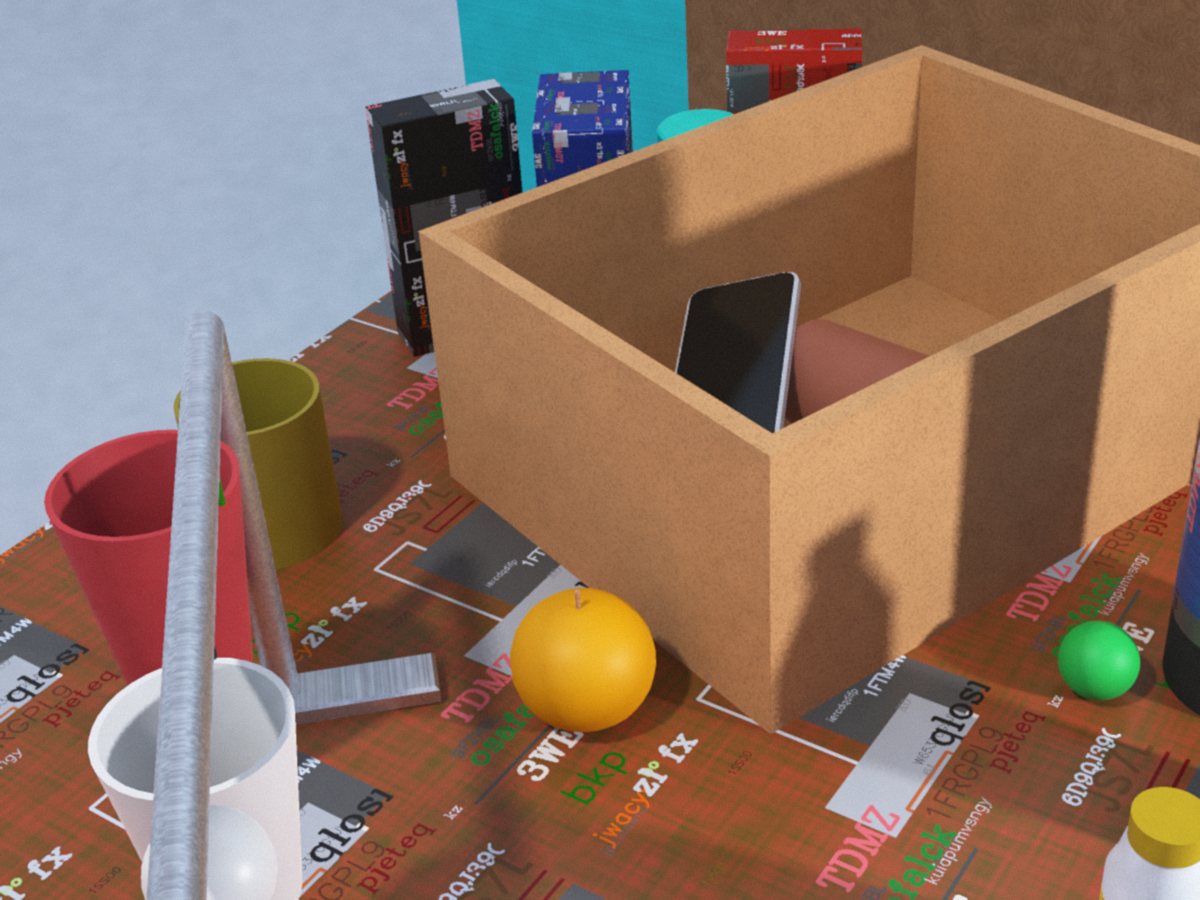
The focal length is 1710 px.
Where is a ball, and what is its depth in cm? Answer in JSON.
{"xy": [1099, 660], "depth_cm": 84.2}
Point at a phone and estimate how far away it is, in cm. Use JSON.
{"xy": [743, 345], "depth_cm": 102.8}
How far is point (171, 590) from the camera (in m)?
0.60
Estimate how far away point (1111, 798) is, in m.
0.81
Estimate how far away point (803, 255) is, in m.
1.16
